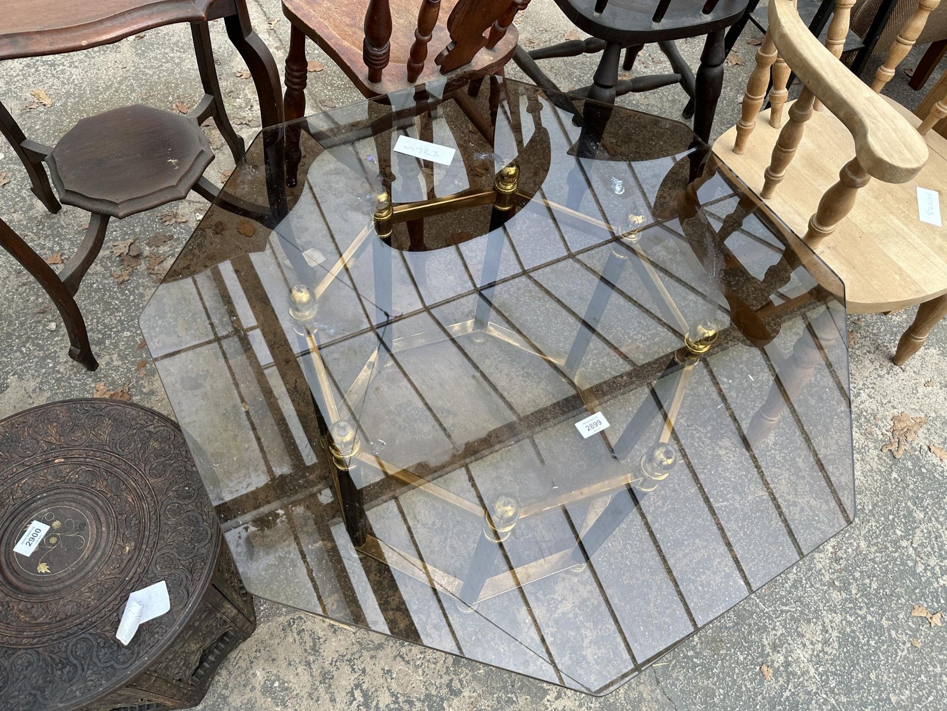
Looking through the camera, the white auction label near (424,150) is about 5 feet away.
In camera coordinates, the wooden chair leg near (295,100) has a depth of 5 feet.
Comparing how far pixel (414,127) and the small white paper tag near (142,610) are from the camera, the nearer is the small white paper tag near (142,610).
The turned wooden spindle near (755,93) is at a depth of 4 feet.
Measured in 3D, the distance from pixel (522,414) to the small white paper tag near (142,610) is 2 feet.
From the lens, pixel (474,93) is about 5 feet away.
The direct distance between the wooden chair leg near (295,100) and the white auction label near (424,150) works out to 1 foot.
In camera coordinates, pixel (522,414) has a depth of 4 feet.
